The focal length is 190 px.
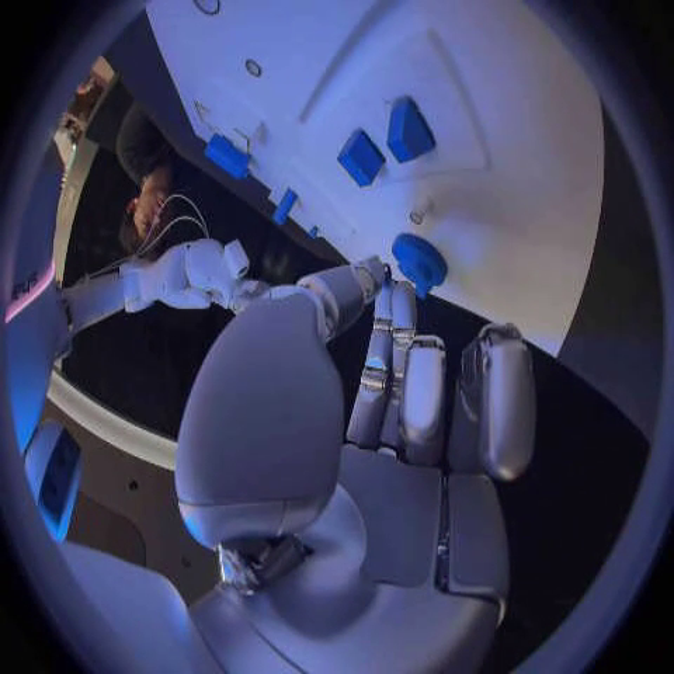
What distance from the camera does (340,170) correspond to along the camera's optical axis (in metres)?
0.13

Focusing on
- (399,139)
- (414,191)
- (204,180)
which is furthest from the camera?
(204,180)

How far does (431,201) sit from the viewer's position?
4.09 inches

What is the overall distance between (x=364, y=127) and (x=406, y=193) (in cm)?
5.0

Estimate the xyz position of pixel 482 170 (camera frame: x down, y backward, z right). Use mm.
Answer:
(-64, -61, 69)

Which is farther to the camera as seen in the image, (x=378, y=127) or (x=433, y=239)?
(x=433, y=239)

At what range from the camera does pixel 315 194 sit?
192 mm

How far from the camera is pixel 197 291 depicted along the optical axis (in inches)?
12.22

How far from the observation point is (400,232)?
167 mm

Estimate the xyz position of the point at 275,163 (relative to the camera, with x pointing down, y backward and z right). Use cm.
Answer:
(-16.7, -18.3, -7.4)

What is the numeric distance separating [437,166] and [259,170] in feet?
0.87

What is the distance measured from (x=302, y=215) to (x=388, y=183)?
0.19 meters

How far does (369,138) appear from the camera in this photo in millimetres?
83

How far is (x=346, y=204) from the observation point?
180mm

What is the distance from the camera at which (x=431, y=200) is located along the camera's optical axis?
103 millimetres

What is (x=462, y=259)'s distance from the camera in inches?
5.12

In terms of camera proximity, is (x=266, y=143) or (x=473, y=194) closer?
(x=473, y=194)

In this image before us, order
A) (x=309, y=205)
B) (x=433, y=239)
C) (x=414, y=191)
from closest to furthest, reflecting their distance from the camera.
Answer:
(x=414, y=191)
(x=433, y=239)
(x=309, y=205)

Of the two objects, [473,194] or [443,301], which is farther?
[443,301]

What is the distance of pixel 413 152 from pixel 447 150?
0.02 meters

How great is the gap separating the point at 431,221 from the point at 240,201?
60.1 centimetres

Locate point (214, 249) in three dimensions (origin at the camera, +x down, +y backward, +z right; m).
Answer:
(-0.134, -0.300, -0.234)

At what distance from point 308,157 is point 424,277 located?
0.463ft
